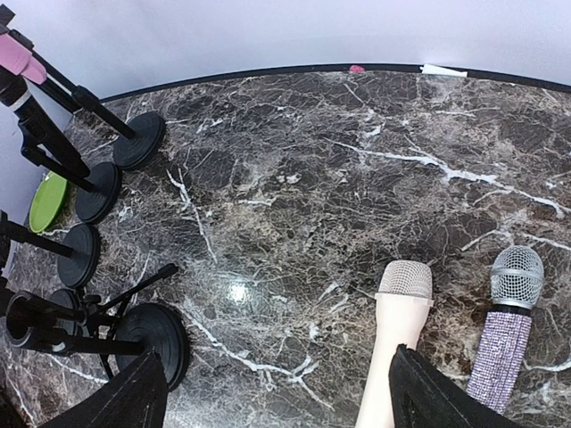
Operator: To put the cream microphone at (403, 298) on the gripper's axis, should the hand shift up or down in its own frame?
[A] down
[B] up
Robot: [A]
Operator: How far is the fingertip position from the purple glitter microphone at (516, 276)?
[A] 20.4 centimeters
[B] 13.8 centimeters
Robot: [A]
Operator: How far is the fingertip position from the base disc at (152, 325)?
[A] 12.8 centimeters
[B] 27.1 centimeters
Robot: [B]
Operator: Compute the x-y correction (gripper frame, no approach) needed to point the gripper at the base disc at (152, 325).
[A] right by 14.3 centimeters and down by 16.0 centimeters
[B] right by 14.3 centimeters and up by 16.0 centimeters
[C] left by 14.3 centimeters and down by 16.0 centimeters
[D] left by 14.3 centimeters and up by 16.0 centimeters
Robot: [C]
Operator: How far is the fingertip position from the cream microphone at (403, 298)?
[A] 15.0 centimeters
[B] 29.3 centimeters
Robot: [A]
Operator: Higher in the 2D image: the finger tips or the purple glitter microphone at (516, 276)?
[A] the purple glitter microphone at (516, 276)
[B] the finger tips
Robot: [A]
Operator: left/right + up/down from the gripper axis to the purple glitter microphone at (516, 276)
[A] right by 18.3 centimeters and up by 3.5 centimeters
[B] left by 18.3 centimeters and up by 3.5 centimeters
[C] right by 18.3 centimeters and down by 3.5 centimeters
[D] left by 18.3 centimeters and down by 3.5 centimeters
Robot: [C]
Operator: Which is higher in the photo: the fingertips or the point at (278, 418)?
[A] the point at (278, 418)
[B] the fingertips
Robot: [B]
